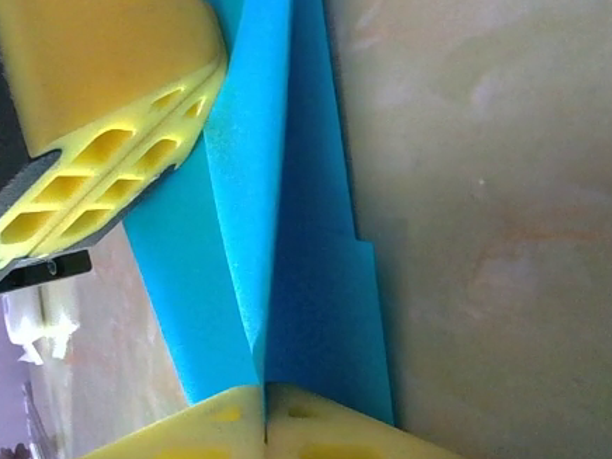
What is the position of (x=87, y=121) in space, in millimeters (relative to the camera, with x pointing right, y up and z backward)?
(-35, 17, -85)

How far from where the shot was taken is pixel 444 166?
0.070 m

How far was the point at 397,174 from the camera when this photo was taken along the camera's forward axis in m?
0.076

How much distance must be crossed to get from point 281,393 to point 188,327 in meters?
0.053

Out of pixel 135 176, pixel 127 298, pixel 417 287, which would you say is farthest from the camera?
pixel 127 298

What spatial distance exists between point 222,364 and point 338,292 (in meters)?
0.049

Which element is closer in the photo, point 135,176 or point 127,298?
point 135,176

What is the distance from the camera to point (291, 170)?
9.3 cm

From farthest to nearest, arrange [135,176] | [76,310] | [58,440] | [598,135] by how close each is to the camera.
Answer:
1. [58,440]
2. [76,310]
3. [135,176]
4. [598,135]

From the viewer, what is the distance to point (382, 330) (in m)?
0.082

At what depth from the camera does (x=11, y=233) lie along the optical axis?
0.102m

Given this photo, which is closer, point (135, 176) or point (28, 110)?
point (28, 110)

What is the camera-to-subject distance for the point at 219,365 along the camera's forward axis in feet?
0.410

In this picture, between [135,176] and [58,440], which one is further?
[58,440]

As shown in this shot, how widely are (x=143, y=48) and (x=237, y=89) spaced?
0.059 ft

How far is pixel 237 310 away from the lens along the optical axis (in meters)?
0.117

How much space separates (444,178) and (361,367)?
3.3 cm

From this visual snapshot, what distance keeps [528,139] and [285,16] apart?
0.142 feet

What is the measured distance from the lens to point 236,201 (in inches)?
4.02

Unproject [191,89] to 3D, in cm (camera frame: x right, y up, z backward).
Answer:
(-2.1, 2.6, -9.8)

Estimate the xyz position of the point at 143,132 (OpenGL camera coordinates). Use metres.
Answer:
(-0.031, 0.018, -0.100)

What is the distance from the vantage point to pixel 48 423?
0.493 metres
